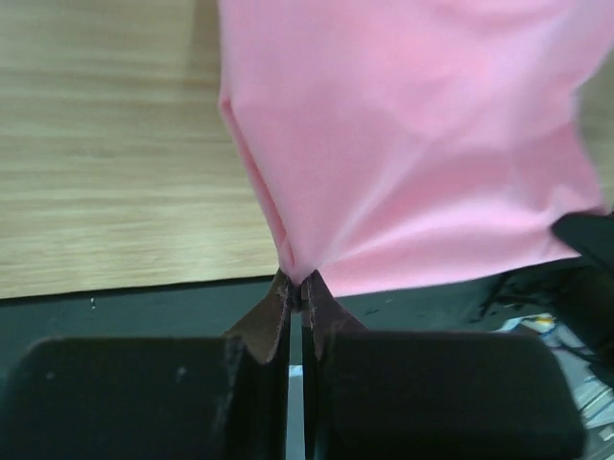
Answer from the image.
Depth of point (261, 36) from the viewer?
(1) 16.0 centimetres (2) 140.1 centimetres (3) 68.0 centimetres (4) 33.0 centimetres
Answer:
(1)
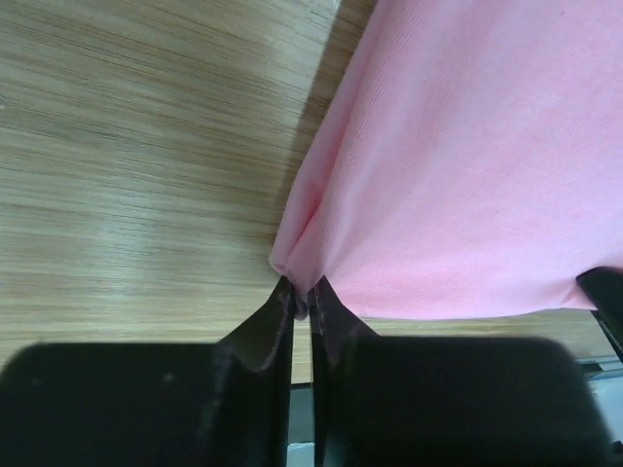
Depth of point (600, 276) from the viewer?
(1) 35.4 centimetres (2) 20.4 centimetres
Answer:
(2)
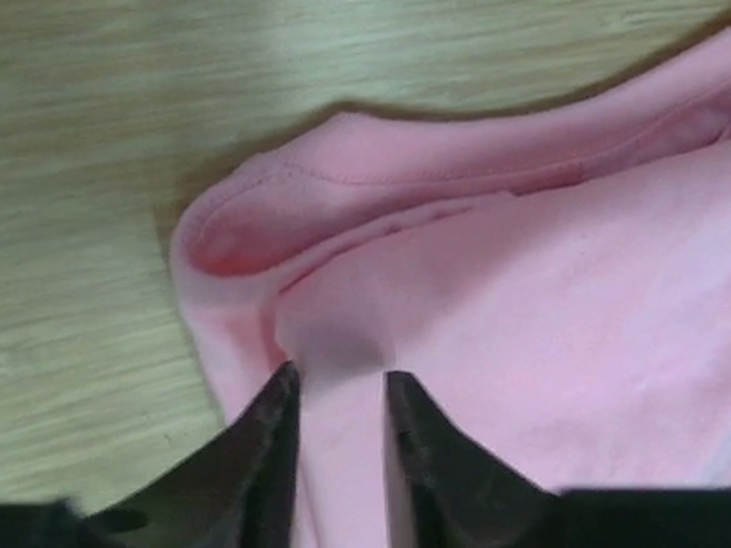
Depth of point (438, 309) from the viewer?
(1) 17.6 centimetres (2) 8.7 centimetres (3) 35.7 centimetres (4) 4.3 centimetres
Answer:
(1)
